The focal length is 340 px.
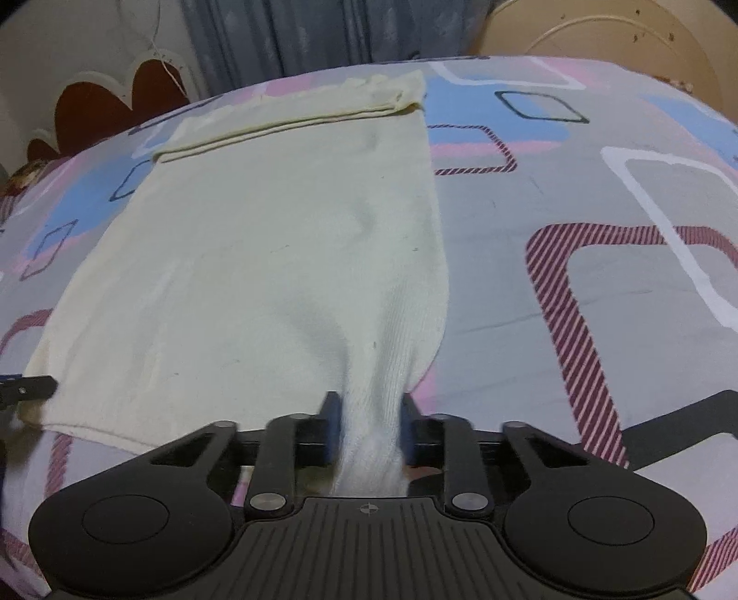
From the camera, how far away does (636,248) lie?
0.187 metres

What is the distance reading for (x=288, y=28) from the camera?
999 millimetres

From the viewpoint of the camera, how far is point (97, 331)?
0.219m

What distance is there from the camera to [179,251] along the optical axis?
0.257 metres

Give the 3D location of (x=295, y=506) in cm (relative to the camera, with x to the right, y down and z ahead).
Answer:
(-1.3, 3.6, 5.7)

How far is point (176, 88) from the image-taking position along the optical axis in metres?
1.149

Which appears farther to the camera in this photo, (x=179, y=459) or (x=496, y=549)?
(x=179, y=459)

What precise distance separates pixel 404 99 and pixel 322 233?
0.263 metres

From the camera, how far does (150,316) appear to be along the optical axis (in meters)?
0.217

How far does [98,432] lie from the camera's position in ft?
0.537

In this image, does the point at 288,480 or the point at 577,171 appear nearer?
the point at 288,480

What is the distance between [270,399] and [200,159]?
14.03 inches

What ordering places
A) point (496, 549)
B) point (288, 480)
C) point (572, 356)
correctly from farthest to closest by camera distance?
point (572, 356) → point (288, 480) → point (496, 549)

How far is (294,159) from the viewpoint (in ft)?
1.030

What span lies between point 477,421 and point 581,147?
31.1 centimetres

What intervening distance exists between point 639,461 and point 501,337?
0.101 meters

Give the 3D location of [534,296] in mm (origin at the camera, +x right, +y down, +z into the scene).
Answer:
(97, -12, 180)

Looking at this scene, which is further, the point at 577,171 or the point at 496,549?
the point at 577,171

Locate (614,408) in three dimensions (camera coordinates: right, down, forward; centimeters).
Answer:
(12.4, 4.5, 13.4)

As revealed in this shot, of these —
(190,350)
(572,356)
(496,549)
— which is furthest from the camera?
(190,350)

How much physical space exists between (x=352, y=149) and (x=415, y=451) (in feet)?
0.970

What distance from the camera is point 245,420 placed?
16.2cm

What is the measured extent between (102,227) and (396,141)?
1.201ft
